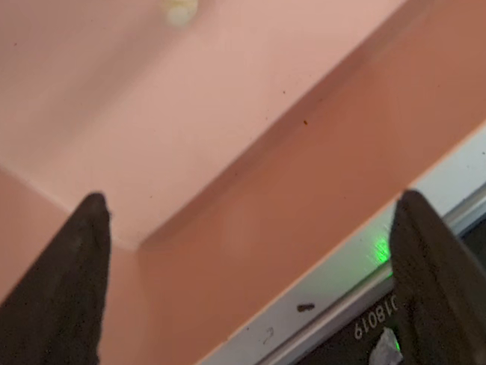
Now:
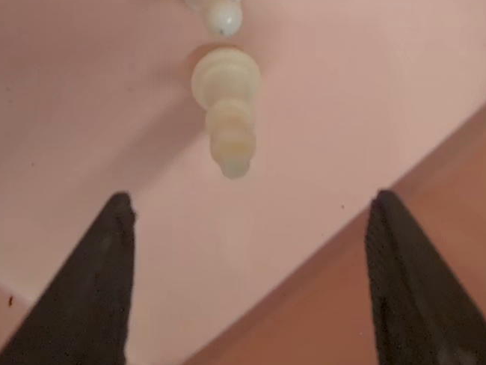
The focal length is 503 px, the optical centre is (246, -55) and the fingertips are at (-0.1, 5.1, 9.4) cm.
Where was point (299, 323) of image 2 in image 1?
[246, 195]
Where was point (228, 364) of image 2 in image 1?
[185, 234]
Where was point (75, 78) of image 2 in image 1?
out of view
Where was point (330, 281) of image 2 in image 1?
[275, 164]
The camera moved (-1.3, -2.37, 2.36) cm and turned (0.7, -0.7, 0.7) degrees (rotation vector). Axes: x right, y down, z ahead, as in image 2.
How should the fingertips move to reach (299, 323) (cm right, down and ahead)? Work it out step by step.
Same point in image 1: (246, 195)
Lens distortion: small
Corrected for the turn = (246, 195) rotated by (-0.7, 0.7, -0.7) degrees = (255, 203)
Parallax in y = 203 - 323 = -120 px
Pixels from centre = 203 - (-55) = 258 px
Depth = (focal length × move down - pixels from centre × move ahead) / parallax = (503 × (-2.37) - 258 × 2.36) / (-120) = (-1192.11 - 608.88) / (-120) = -1800.99 / (-120) = 15.0 cm
Right of the camera ≈ 1.6 cm
Down from the camera ≈ 10.5 cm
Offset = (right, down, depth) - fingertips = (1.6, 10.5, 15.0) - (-0.1, 5.1, 9.4) = (1.7, 5.4, 5.6) cm
Between the fingers? no
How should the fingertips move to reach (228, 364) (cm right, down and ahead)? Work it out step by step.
Same point in image 1: (185, 234)
Lens distortion: small
Corrected for the turn = (185, 234) rotated by (-0.7, 0.7, -0.7) degrees = (194, 243)
Parallax in y = 243 - 364 = -121 px
Pixels from centre = 243 - (-55) = 298 px
Depth = (focal length × move down - pixels from centre × move ahead) / parallax = (503 × (-2.37) - 298 × 2.36) / (-121) = (-1192.11 - 703.28) / (-121) = -1895.39 / (-121) = 15.7 cm
Right of the camera ≈ -0.6 cm
Down from the camera ≈ 12.3 cm
Offset = (right, down, depth) - fingertips = (-0.6, 12.3, 15.7) - (-0.1, 5.1, 9.4) = (-0.5, 7.2, 6.3) cm
Between the fingers? no
